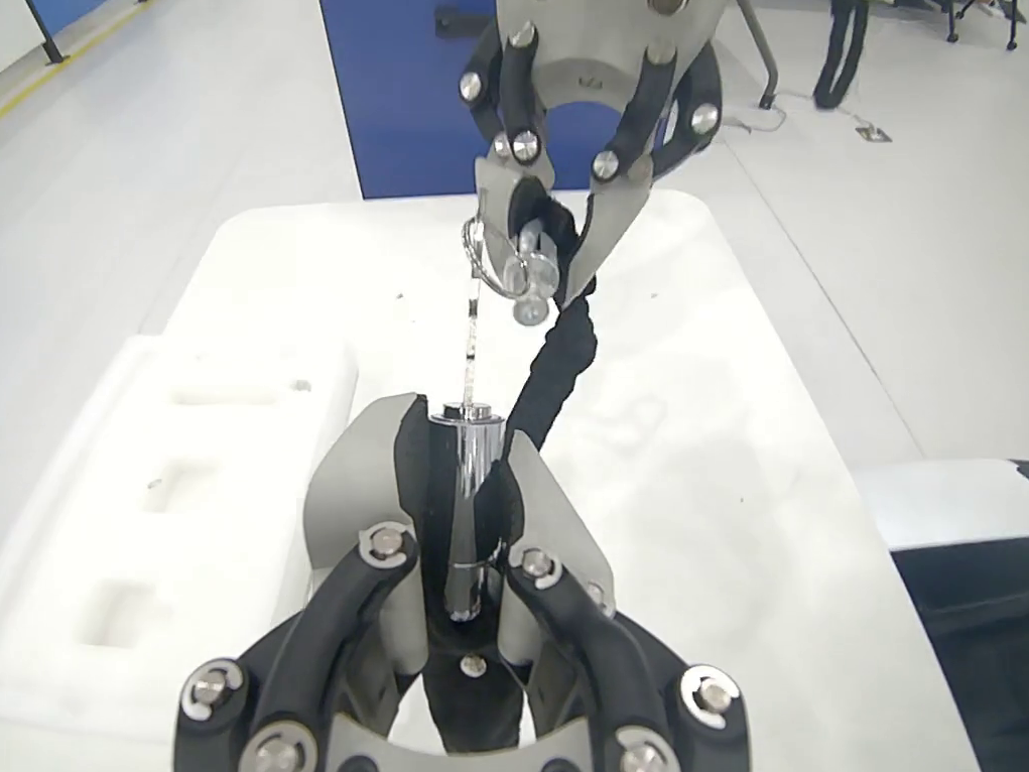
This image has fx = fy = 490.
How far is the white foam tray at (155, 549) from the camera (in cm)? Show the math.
True size ≈ 30.0 cm
Edge pixels: (73, 730), (272, 340)
Size in the image = √((272 - 73)² + (730 - 340)²) = 438 px
Depth = focal length · true size / size in the image = 490 · 30.0 / 438 = 33.6 cm
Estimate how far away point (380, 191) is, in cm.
67.6
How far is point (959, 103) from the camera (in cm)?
209.6
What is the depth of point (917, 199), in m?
1.63
